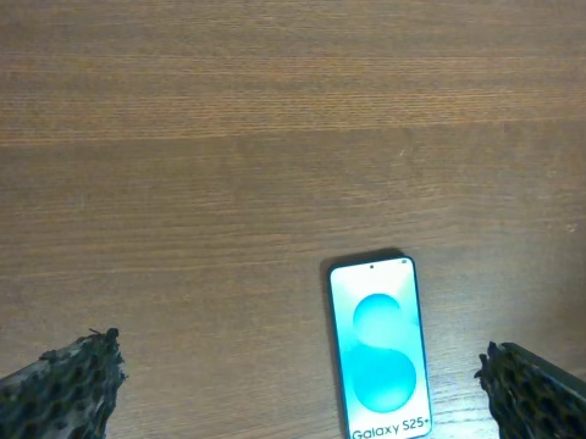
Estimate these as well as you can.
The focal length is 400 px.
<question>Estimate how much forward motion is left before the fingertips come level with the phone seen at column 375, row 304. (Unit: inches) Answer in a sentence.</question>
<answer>The along-axis distance from the fingertips to the phone seen at column 375, row 304 works out to 7.7 inches.</answer>
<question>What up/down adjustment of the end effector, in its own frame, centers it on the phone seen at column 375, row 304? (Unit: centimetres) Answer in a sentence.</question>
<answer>The up/down move of the end effector in its own frame that lines it up with the phone seen at column 375, row 304 is 13.5 centimetres down.</answer>
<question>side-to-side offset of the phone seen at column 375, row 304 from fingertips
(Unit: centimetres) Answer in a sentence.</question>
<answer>The side offset from the fingertips to the phone seen at column 375, row 304 works out to 5.5 centimetres to the right.</answer>
